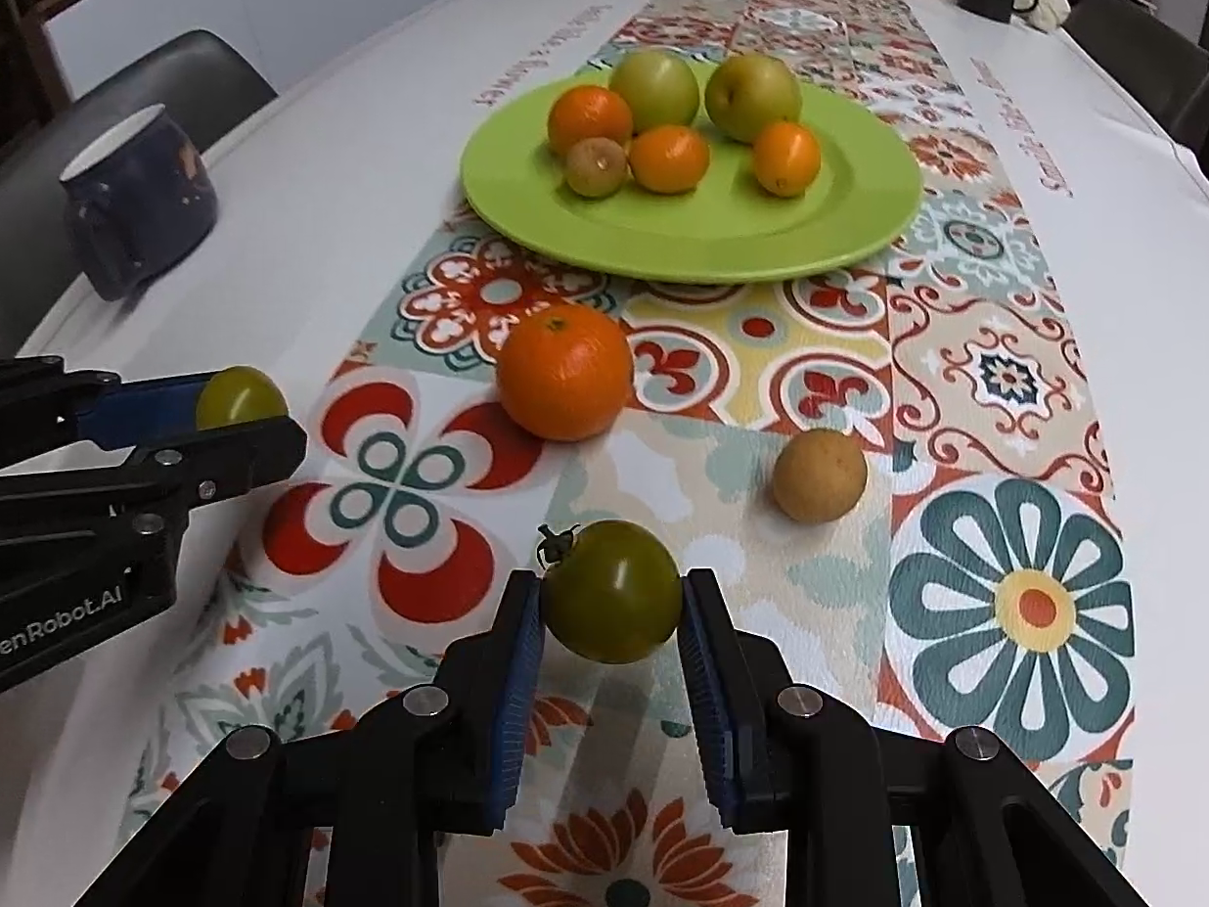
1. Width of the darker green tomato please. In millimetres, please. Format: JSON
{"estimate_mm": 26}
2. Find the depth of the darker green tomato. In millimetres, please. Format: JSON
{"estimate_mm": 106}
